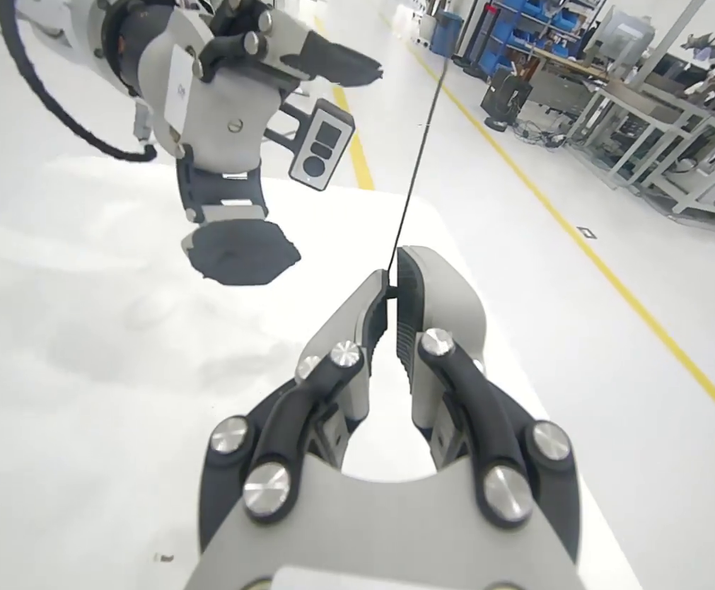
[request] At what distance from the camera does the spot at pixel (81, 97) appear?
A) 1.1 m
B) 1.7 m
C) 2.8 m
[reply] B) 1.7 m
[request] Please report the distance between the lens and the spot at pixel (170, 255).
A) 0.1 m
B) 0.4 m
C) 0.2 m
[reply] B) 0.4 m
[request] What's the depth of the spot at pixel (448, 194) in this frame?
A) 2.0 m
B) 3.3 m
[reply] A) 2.0 m
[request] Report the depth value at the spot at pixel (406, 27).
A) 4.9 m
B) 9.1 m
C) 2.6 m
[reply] A) 4.9 m
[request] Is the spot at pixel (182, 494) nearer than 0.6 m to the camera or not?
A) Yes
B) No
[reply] A) Yes
